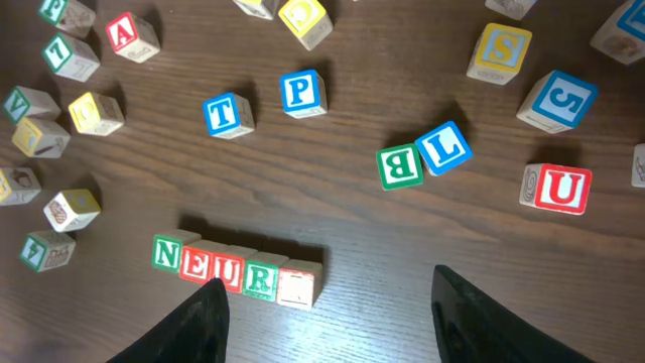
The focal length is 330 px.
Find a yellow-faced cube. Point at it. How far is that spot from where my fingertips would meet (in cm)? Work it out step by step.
Where the fingertips would meet: at (318, 300), depth ≈ 9.5 cm
Yellow-faced cube: at (97, 116), depth ≈ 30.6 cm
Forward = object depth − fingertip depth = 30.6 − 9.5 = 21.1 cm
Right of the fingertips ≈ -20.9 cm
Down from the fingertips ≈ -9.4 cm
Distance = √(forward² + right² + down²) = √(21.1² + (-20.9)² + (-9.4)²) = 31.2 cm
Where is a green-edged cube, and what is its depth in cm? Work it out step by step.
Position in the image: (397, 159)
Edge pixels: (379, 172), (420, 162)
Size in pixels = √((420 − 379)² + (172 − 162)²) = 42 px
True size ≈ 3.0 cm
Depth = focal length × true size ÷ size in pixels = 330 × 3.0 ÷ 42 = 23.6 cm
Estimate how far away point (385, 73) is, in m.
0.27
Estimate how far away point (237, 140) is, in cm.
30.4
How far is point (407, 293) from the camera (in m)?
0.27
